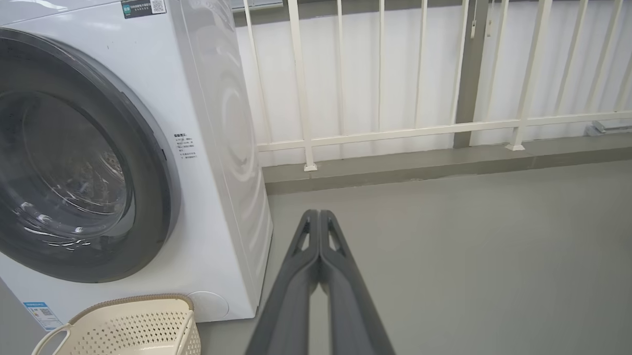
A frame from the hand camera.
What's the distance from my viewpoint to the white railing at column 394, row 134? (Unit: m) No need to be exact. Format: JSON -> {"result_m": 1.24}
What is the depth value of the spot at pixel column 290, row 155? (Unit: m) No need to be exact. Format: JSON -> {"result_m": 1.32}
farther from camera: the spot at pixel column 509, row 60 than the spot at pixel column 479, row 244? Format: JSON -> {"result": true}
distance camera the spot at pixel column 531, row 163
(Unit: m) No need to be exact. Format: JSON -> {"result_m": 1.19}
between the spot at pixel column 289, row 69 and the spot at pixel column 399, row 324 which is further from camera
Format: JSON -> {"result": "spot at pixel column 289, row 69"}
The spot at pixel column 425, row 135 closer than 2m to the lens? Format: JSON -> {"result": true}
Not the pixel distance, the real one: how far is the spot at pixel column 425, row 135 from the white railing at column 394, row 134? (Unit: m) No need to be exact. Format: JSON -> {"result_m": 0.23}
